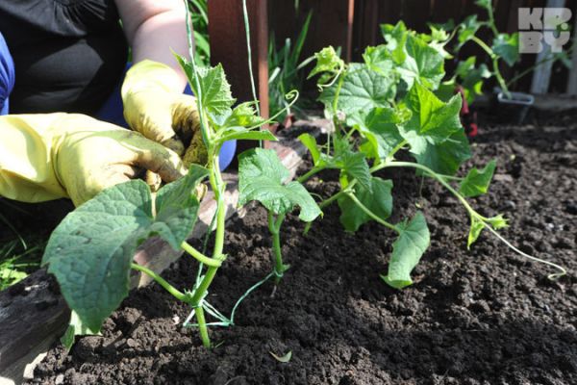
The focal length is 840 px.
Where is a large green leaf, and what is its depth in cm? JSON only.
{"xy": [115, 242], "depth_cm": 86.3}
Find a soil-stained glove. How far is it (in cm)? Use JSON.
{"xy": [163, 110], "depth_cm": 112.0}
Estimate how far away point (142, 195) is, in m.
0.920
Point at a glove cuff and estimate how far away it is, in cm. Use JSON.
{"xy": [150, 79], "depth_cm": 117.8}
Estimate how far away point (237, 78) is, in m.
1.378
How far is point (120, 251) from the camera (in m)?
0.851
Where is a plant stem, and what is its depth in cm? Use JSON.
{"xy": [475, 214], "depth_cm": 122.3}
